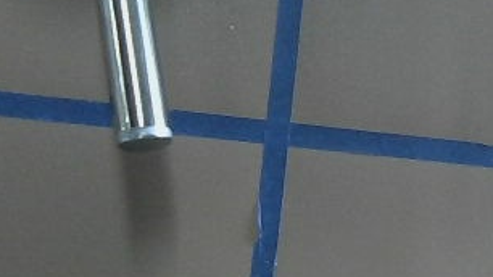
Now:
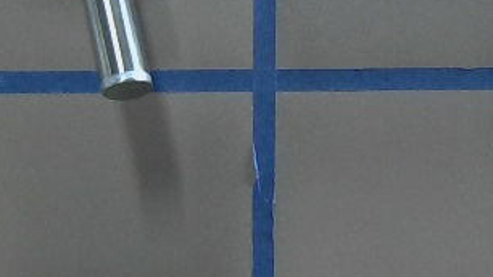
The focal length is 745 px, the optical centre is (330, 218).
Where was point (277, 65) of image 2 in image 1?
[293, 118]
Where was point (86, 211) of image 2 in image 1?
[67, 255]
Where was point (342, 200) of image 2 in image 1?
[347, 269]
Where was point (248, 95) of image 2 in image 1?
[258, 147]
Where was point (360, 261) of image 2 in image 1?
out of view
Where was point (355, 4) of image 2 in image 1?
[380, 63]
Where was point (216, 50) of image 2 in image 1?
[228, 95]
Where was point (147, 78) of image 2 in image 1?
[168, 133]
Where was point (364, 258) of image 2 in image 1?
out of view
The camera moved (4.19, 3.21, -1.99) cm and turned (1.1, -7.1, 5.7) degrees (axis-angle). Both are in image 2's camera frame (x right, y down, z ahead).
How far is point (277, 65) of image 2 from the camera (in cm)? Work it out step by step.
In image 1: (293, 118)
Lens distortion: small
With the camera's turn undone = (293, 118) rotated by (-1.1, 7.1, -5.7) degrees = (376, 132)
Shift in x = 376 - 277 = 99 px
Pixels from centre = 376 - 330 = 46 px
Depth = (focal length * move right - pixels from centre * move ahead) / shift = (745 * 4.19 - 46 * (-1.99)) / 99 = (3121.55 - (-91.54)) / 99 = 3213.09 / 99 = 32.5 cm
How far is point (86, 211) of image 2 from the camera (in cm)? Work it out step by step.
In image 1: (67, 255)
Lens distortion: small
With the camera's turn undone = (67, 255) rotated by (-1.1, 7.1, -5.7) degrees = (172, 288)
Shift in x = 172 - 86 = 86 px
Pixels from centre = 172 - 330 = -158 px
Depth = (focal length * move right - pixels from centre * move ahead) / shift = (745 * 4.19 - (-158) * (-1.99)) / 86 = (3121.55 - 314.42) / 86 = 2807.13 / 86 = 32.6 cm
